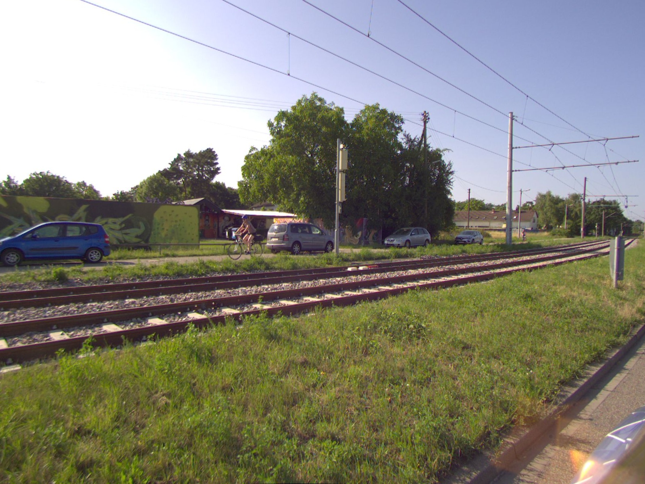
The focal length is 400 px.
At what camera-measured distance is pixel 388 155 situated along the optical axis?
34.2 meters

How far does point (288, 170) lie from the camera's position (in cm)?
3295

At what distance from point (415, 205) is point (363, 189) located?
6075mm

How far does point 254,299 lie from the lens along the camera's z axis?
7.60 metres

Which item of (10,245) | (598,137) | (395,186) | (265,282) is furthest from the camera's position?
(395,186)

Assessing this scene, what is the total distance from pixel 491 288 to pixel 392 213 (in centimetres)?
3024

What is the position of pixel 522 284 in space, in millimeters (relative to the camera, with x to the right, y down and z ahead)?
(3690, 763, 7660)

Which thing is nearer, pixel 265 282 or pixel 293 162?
pixel 265 282

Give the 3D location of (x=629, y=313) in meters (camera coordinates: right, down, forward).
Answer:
(5.47, 1.23, 7.51)

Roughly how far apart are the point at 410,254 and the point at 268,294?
1302 centimetres

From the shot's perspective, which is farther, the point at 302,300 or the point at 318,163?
the point at 318,163

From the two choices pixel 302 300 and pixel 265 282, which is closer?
pixel 302 300

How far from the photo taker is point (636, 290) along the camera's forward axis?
9.62 meters

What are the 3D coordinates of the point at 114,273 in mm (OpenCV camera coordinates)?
(-5099, 740, 9528)

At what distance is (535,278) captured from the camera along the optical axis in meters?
9.25

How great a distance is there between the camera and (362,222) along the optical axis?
35.3 metres

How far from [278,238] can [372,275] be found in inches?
357

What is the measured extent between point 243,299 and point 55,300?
3.26 metres

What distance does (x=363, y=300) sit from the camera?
7510mm

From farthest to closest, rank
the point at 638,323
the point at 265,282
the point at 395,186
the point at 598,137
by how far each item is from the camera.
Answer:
the point at 395,186 → the point at 598,137 → the point at 265,282 → the point at 638,323

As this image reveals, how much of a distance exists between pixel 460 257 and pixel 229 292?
51.3 ft

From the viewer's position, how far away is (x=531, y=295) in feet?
24.4

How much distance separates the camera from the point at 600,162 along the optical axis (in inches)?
1105
